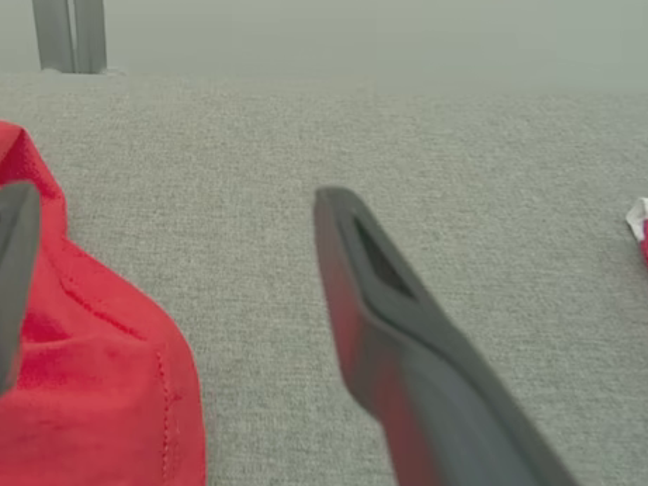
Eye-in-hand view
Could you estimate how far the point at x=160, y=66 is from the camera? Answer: 73.7 cm.
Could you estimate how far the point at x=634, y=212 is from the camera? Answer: 35.5 cm.
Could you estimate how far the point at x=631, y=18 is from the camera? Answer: 78.6 cm.
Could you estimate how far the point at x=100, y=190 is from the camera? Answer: 31.5 cm.
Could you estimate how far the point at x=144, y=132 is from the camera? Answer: 36.3 cm.
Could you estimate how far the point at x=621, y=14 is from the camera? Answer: 78.0 cm.
